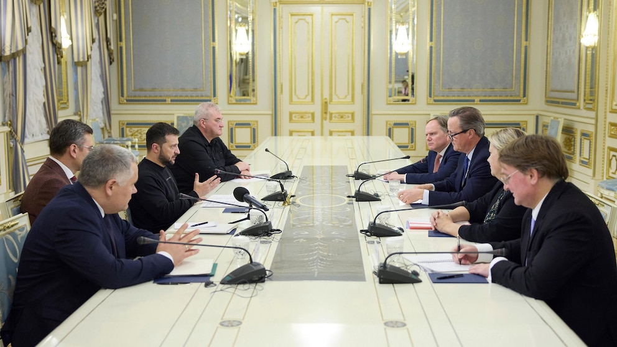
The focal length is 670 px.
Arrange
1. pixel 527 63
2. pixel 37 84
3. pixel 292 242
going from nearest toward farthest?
pixel 292 242, pixel 37 84, pixel 527 63

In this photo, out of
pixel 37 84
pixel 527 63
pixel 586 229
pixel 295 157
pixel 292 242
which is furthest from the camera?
pixel 527 63

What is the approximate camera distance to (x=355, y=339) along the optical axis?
71.9 inches

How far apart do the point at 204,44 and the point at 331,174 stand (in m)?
4.97

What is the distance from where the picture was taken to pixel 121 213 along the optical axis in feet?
12.2

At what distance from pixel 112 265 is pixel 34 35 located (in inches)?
215

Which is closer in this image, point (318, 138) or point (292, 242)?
point (292, 242)

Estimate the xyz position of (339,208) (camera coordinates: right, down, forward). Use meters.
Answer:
(0.17, 0.19, 3.66)

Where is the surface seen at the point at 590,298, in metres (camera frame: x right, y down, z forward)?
(0.93, 0.41, 2.19)

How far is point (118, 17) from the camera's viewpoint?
9164 mm

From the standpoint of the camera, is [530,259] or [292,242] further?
[292,242]

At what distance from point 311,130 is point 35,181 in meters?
6.46

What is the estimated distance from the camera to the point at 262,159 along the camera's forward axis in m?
5.77

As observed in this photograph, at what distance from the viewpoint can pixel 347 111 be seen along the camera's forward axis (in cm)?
942

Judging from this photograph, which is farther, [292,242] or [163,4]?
[163,4]

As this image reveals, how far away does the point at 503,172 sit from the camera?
93.9 inches

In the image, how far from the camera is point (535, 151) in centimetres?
227

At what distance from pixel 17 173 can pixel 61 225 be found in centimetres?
467

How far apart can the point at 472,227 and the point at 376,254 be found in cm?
55

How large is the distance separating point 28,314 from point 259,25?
7339 mm

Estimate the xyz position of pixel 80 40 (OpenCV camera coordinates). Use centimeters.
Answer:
(-276, -161, 805)

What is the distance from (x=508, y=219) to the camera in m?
2.91

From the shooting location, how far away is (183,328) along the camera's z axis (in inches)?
75.1
